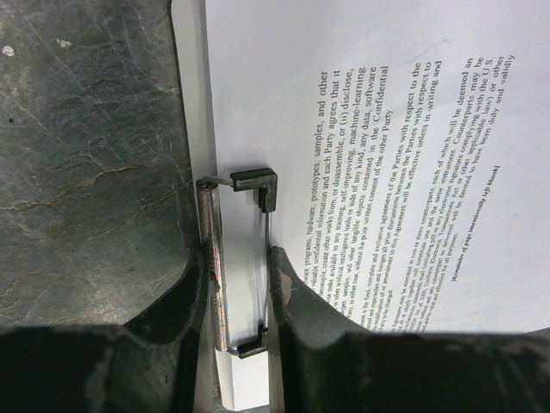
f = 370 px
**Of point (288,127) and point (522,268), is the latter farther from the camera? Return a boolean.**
true

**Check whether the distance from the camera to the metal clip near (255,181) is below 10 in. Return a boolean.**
true

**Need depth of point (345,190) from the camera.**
5.9 in

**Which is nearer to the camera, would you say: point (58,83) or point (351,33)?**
point (58,83)

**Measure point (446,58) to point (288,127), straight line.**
2.4 in

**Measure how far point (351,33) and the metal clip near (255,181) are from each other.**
2.2 in

